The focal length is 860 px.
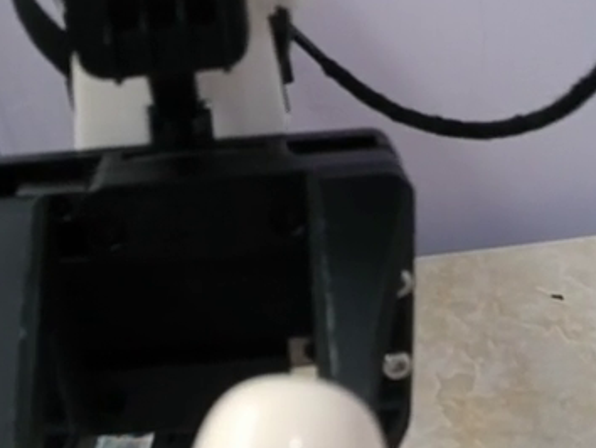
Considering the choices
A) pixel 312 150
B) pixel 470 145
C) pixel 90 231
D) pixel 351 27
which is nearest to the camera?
pixel 90 231

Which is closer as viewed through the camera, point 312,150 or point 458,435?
point 312,150

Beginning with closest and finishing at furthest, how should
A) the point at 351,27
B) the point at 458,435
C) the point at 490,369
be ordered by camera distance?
1. the point at 458,435
2. the point at 490,369
3. the point at 351,27

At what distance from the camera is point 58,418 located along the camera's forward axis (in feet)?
0.58

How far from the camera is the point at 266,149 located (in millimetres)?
205

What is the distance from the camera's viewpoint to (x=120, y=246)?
18.5 cm

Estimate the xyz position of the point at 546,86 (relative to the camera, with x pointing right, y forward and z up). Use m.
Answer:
(0.222, 0.748, 0.121)

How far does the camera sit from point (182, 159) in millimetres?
200

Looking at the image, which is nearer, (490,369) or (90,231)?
(90,231)

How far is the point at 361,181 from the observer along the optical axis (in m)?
0.18

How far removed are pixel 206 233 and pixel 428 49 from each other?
23.33 inches

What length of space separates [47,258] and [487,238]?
69.3 cm

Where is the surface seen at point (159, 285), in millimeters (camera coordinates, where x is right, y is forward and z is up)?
(-31, 192, -14)

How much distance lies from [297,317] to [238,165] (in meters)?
0.04

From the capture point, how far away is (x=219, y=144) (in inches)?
8.92

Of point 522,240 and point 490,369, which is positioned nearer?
point 490,369

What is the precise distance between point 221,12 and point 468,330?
0.54 meters

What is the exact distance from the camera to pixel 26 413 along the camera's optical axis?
14.2 centimetres

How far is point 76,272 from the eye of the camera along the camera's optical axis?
0.616ft

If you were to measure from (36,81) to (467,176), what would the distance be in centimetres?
41.3

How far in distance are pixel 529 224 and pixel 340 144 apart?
64.6 cm

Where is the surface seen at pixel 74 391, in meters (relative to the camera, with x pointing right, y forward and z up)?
(-0.049, 0.186, -0.038)

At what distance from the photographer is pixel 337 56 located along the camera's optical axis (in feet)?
2.46
